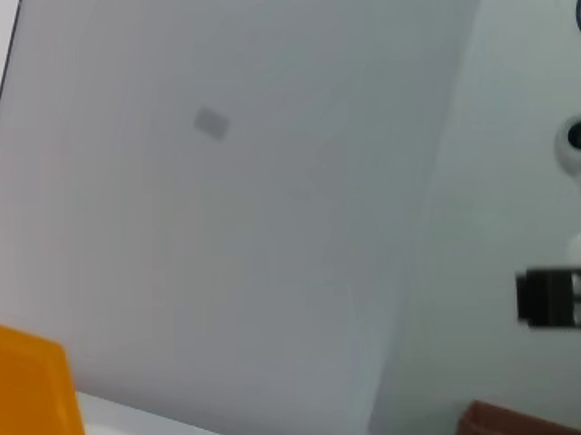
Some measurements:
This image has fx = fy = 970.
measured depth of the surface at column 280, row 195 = 873mm
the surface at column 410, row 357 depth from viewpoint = 2837mm
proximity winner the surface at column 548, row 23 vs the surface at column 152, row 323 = the surface at column 152, row 323
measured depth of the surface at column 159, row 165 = 881mm
